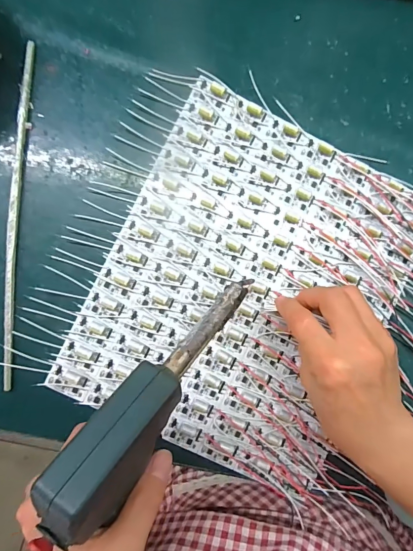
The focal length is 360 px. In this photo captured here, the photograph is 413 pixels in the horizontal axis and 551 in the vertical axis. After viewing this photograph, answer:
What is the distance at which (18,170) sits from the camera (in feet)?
1.023

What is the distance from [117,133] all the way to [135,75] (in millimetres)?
52

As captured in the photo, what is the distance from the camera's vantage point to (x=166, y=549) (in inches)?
9.94

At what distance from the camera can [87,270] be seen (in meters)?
0.307

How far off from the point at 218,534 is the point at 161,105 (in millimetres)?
344

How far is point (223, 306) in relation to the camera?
239 millimetres

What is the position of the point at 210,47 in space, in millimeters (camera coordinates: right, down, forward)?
(5, -193, 316)

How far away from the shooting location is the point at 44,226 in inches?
12.22

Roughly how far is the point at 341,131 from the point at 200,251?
0.165 metres

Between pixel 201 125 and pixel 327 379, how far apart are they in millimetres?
229

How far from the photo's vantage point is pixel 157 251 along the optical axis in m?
0.308

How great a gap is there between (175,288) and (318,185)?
6.06 inches

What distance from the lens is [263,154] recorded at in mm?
311

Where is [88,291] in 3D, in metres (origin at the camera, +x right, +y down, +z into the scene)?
(-0.097, 0.015, 0.308)

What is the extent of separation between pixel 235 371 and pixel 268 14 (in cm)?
30.8

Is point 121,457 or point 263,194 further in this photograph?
point 263,194

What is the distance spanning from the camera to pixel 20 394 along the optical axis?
0.302 m

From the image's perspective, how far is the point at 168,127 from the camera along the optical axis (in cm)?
31.3

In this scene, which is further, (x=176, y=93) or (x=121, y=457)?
(x=176, y=93)

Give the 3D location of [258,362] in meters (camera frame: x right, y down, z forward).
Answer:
(0.046, 0.077, 0.304)

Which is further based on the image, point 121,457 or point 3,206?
point 3,206
